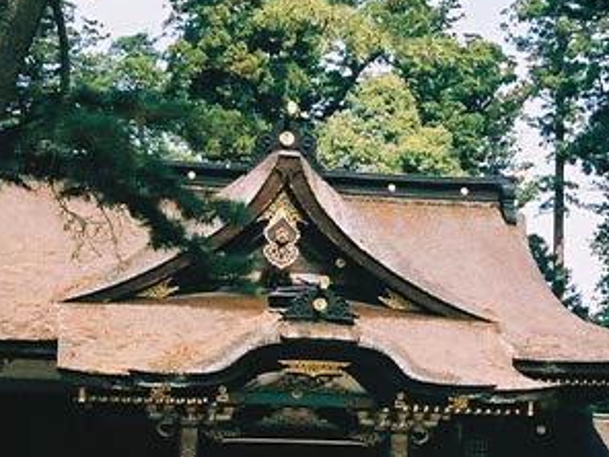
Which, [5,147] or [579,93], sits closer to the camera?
[5,147]

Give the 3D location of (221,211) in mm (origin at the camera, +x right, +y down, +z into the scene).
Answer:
(-817, -169, 12375)

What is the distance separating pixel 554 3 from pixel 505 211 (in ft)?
67.5

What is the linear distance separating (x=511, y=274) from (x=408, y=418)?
739cm

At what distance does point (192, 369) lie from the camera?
65.3 feet

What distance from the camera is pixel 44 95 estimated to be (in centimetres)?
1166

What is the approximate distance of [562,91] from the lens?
4775 cm

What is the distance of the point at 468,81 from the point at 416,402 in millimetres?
27402

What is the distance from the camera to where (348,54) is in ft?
147

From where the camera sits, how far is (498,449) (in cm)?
2383

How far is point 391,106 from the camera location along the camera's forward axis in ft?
140

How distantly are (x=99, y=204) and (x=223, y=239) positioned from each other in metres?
10.4

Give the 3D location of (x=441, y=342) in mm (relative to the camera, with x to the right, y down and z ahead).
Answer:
(2462, 2069, 22995)

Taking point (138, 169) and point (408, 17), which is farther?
point (408, 17)

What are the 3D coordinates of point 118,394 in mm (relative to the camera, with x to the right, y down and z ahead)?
(-3039, 2701, 20457)

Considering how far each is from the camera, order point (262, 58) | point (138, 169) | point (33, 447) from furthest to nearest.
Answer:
point (262, 58), point (33, 447), point (138, 169)

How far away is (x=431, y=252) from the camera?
28877mm

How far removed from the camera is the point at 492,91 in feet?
163

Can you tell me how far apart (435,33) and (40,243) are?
24.9 meters

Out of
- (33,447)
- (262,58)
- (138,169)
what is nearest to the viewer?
(138,169)

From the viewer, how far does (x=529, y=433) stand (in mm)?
23922

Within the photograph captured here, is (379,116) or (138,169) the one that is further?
(379,116)

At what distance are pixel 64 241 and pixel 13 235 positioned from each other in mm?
1069
